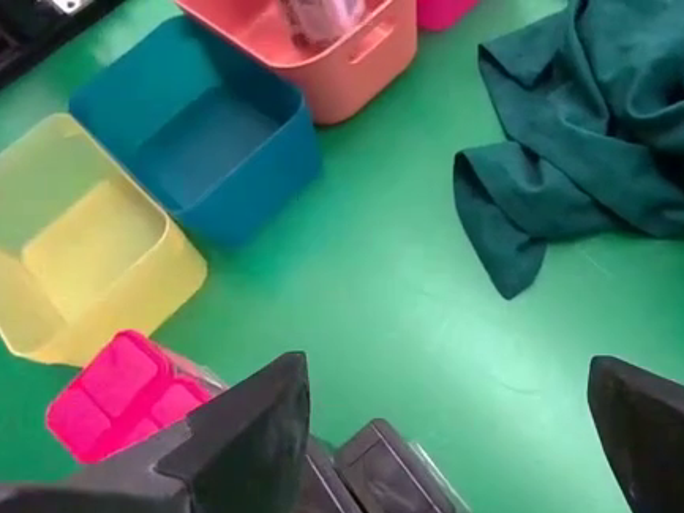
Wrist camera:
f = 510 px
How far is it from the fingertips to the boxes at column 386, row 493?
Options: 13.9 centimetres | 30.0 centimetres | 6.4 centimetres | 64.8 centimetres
13.9 centimetres

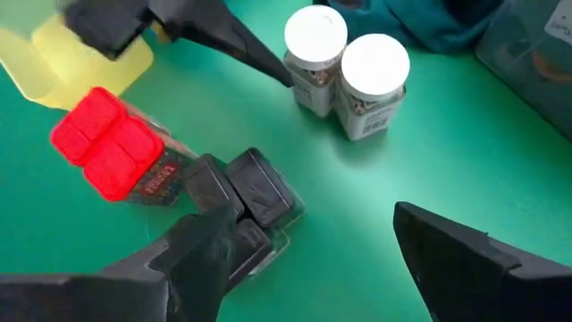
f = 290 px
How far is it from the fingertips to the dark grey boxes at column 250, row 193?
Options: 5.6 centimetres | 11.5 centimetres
11.5 centimetres

